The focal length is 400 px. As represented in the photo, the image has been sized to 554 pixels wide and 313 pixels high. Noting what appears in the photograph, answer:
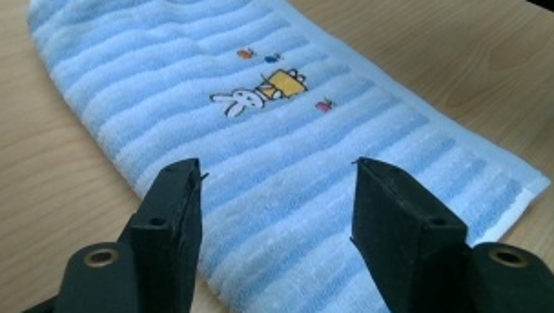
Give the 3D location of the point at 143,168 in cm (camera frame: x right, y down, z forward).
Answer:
(-6.0, 0.5, 17.3)

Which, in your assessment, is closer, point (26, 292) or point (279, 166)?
point (26, 292)

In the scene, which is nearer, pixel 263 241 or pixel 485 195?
pixel 263 241

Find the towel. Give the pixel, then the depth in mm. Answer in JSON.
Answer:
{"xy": [261, 104], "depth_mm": 217}

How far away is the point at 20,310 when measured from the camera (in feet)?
0.462

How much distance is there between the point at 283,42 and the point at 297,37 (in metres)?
0.012

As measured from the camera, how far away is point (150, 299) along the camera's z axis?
72mm

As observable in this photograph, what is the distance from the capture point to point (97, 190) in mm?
180

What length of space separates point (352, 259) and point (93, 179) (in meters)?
0.125

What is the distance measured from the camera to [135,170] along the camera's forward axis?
174mm

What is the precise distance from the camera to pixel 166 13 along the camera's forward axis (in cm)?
24.4

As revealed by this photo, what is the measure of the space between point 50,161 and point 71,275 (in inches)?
5.92

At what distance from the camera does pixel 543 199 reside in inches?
8.52

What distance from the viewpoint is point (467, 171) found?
0.209m

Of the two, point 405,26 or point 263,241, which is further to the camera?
point 405,26

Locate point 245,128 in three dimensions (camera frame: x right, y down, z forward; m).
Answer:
(-0.017, -0.014, 0.200)

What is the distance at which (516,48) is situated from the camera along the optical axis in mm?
311

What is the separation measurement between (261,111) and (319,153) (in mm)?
39
